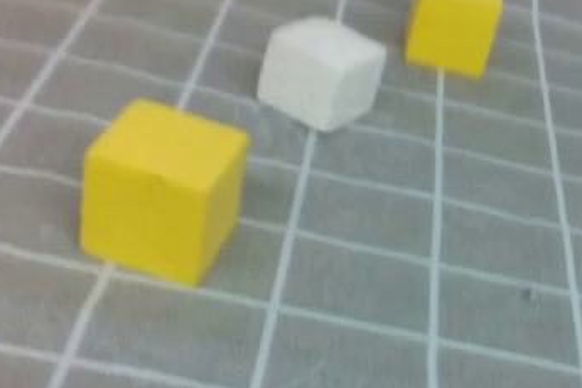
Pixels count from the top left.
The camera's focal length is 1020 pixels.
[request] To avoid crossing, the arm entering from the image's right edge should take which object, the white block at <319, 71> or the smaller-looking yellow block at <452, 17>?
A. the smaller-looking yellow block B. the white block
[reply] A
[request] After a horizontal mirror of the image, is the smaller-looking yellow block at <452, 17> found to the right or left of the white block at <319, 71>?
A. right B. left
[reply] B
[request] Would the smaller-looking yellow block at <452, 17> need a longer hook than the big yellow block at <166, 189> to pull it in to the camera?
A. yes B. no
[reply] A
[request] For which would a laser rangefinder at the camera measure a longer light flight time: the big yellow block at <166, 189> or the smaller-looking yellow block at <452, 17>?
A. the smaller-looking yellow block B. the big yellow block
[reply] A
